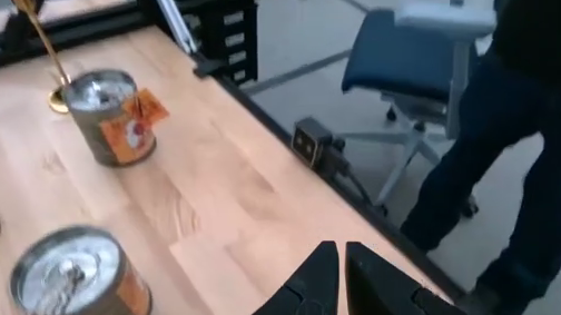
**Where is the round silver-lidded tin at (98, 90) left-right relative to the gripper fingers, and how far?**
Left 24.6 centimeters

**depth of the round silver-lidded tin at (98, 90)**
~39.7 centimeters

**Determine, in the wrist camera frame, whether the TCP must shift up or down to point straight at the round silver-lidded tin at (98, 90).**
Up

